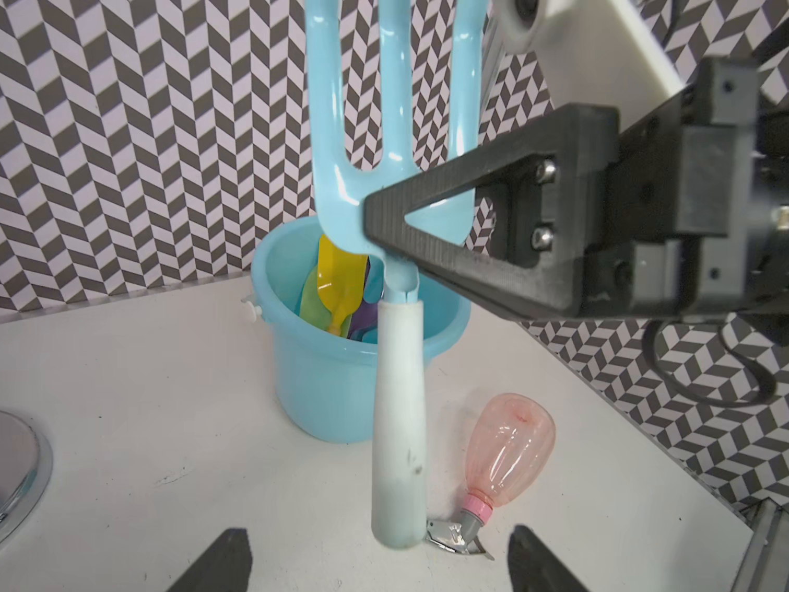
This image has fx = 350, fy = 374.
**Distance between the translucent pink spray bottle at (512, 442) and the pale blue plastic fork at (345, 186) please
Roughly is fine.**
359 millimetres

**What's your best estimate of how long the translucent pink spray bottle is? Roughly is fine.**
163 millimetres

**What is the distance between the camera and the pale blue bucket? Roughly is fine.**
321 millimetres

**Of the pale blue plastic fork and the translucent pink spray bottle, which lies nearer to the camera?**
the pale blue plastic fork

